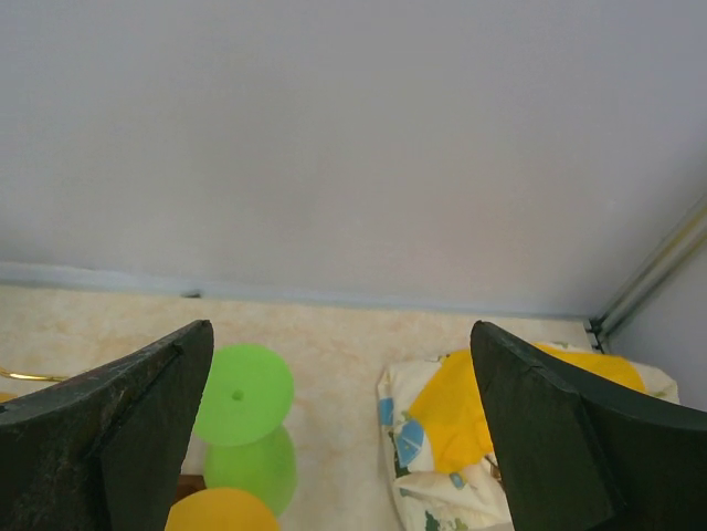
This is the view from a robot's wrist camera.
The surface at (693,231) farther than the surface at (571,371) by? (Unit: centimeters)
The gap is 42.4 cm.

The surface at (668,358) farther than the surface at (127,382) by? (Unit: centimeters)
The gap is 47.9 cm.

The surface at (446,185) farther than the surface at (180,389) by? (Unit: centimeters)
The gap is 38.9 cm.

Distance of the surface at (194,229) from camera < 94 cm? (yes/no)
Yes.

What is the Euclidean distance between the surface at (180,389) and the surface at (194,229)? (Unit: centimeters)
Close to 49.3 cm.

